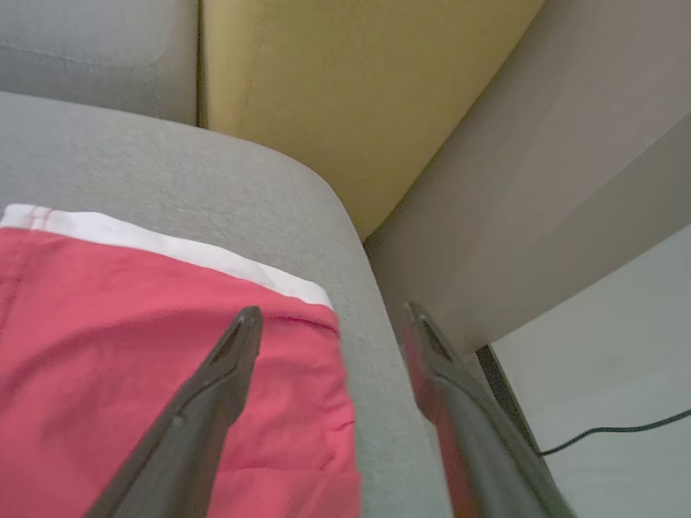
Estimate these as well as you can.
As far as I can tell, the garment seen at 116,359 is 16 centimeters from the camera.
As far as I can tell, the grey cushion seen at 80,158 is 24 centimeters from the camera.
As far as I can tell, the beige wall panel seen at 548,165 is 43 centimeters from the camera.
As far as I can tell, the spot at 449,131 is 47 centimeters from the camera.
